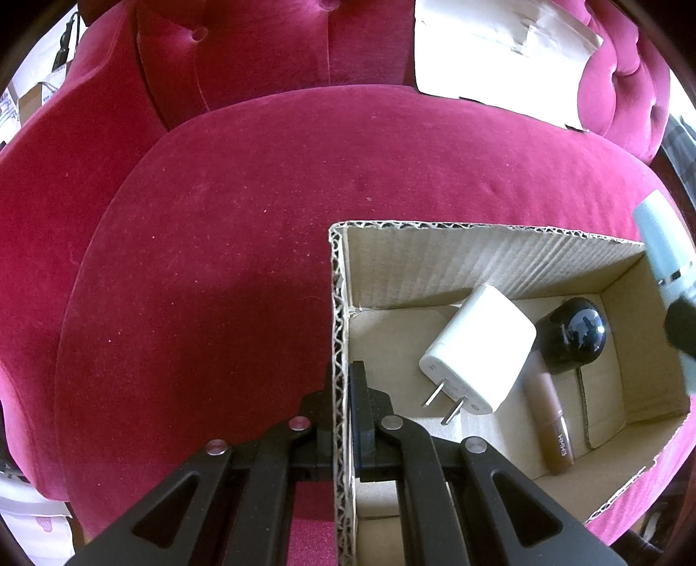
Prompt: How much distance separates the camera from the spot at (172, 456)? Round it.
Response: approximately 16 cm

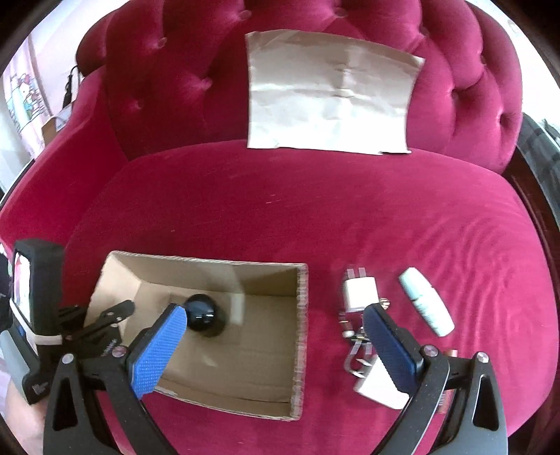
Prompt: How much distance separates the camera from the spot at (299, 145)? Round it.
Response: approximately 34 cm

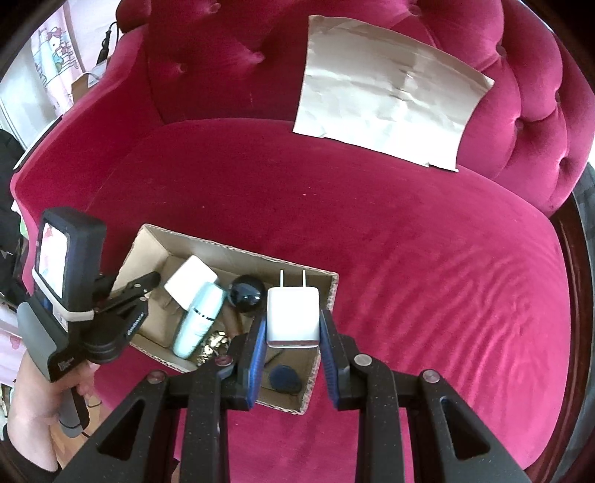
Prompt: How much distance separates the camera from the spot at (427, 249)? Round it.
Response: approximately 25 cm

